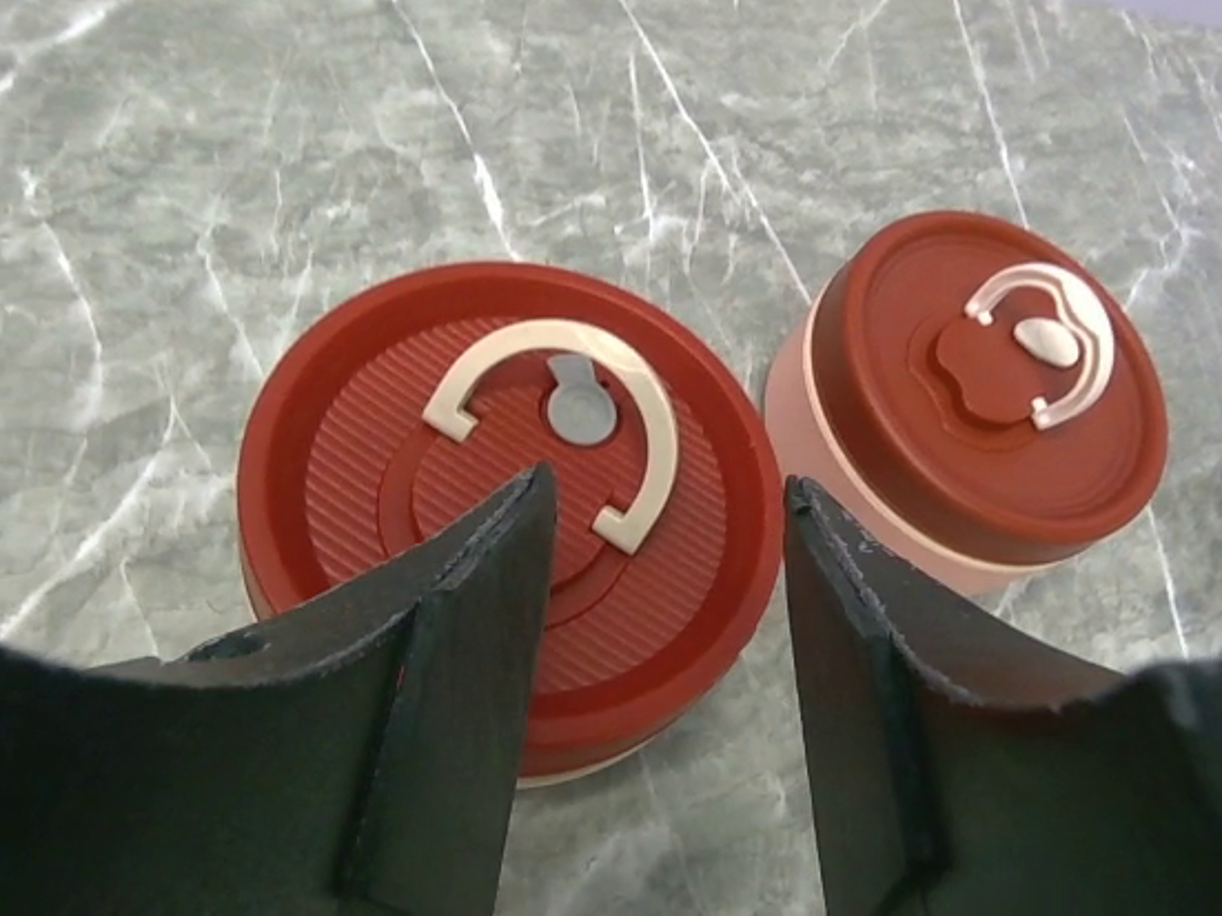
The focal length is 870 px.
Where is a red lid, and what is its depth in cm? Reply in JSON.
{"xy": [347, 477], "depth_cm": 17.6}
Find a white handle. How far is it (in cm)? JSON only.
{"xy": [551, 333], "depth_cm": 18.9}
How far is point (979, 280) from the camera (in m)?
0.280
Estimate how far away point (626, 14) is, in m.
0.382
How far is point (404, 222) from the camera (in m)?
0.283
